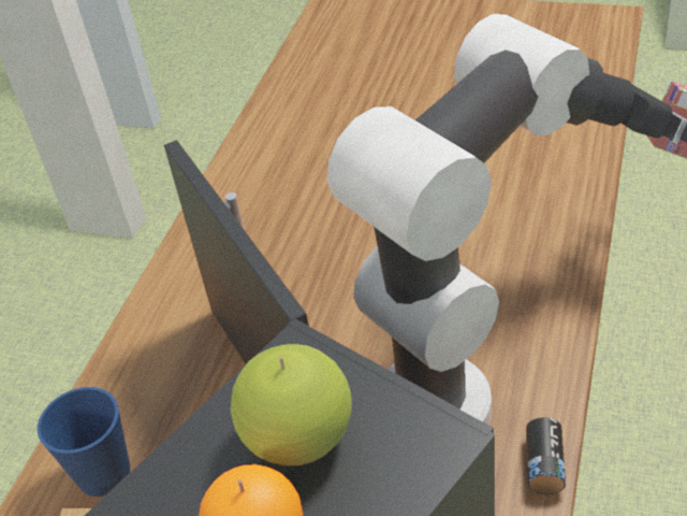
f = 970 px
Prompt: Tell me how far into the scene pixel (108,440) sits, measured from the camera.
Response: 85.9 centimetres

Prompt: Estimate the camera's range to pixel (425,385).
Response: 85.4 centimetres

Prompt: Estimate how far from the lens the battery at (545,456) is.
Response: 85.0 centimetres

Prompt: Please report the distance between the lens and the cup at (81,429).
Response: 91.8 centimetres

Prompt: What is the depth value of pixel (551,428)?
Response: 87.2 centimetres

